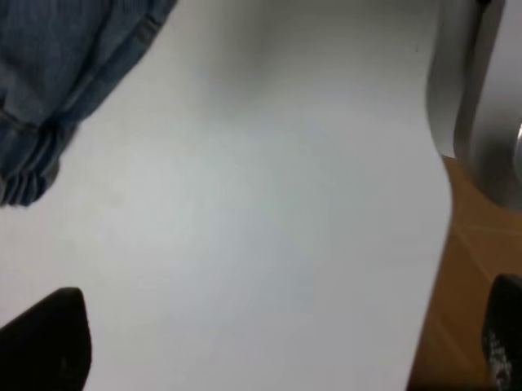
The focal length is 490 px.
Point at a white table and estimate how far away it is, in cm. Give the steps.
Position in the image: (245, 204)
Opposite edges: (44, 195), (450, 195)
Span in the image = 450 - 44 = 406 px
True span ≈ 18.8 cm
Depth = focal length × true span / span in the image = 490 × 18.8 / 406 = 22.7 cm
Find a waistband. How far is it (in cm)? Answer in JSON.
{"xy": [27, 169], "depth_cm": 21.9}
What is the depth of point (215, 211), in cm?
23.5
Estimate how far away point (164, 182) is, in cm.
23.1
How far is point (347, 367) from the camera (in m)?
0.262
